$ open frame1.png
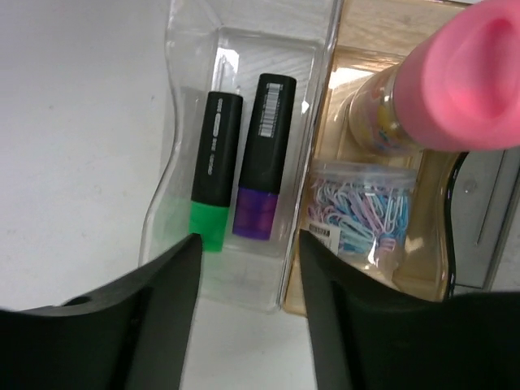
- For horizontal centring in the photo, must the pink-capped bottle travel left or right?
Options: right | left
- left
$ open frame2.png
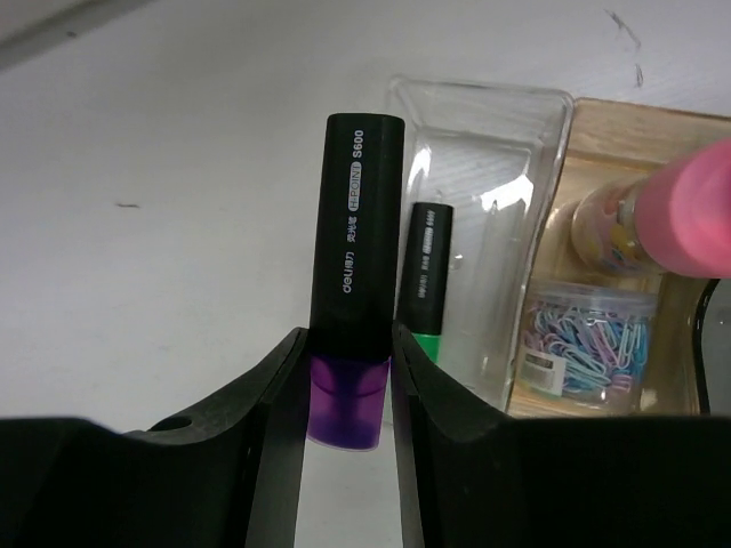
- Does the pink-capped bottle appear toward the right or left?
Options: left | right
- right
